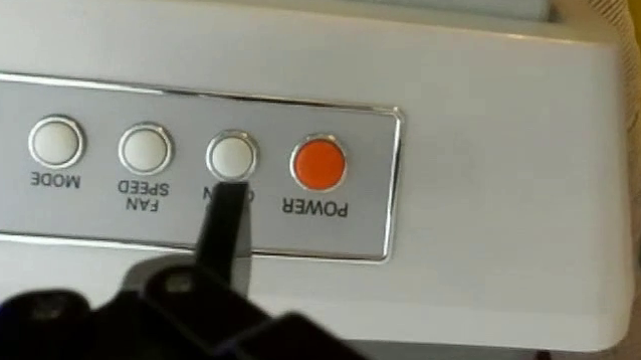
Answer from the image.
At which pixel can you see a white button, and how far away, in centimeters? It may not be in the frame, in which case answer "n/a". [233, 156], 22.4 cm
